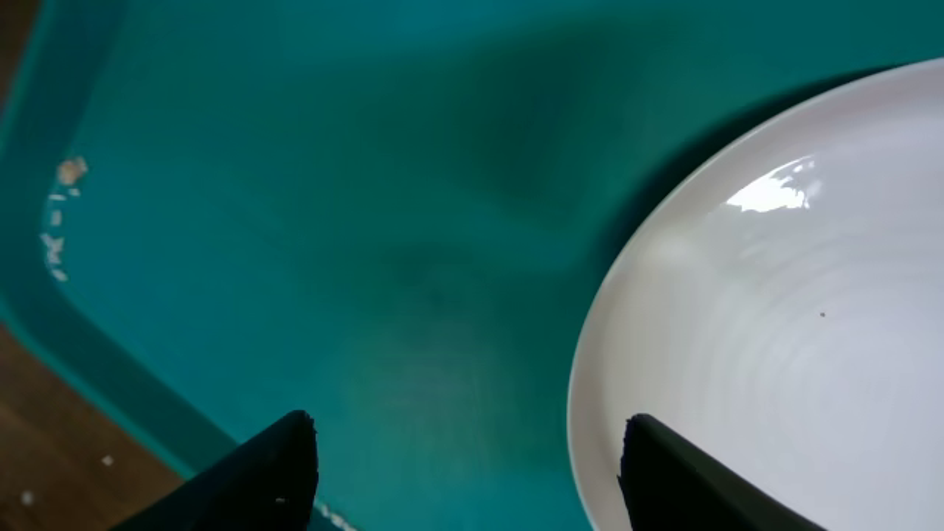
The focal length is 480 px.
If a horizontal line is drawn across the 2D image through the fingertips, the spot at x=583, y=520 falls below it.
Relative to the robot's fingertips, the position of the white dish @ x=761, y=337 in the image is higher.
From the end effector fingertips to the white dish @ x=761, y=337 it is 10.6 centimetres.
